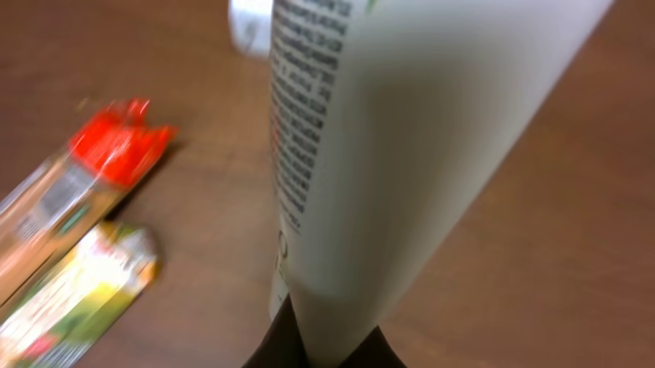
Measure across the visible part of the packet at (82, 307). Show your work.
True size ≈ 6.5 cm
Edges: (46, 273), (105, 329)
Size in pixels = √((105 − 46)² + (329 − 273)²) = 81 px
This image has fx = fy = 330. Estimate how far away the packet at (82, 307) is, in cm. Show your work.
Distance from the camera = focal length × true size ÷ size in pixels = 330 × 6.5 ÷ 81 = 26.5 cm
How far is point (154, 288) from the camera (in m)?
0.295
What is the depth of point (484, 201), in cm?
33.7
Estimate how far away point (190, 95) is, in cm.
32.9
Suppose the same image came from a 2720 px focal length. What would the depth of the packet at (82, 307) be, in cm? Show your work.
Distance from the camera = focal length × true size ÷ size in pixels = 2720 × 6.5 ÷ 81 = 218.3 cm
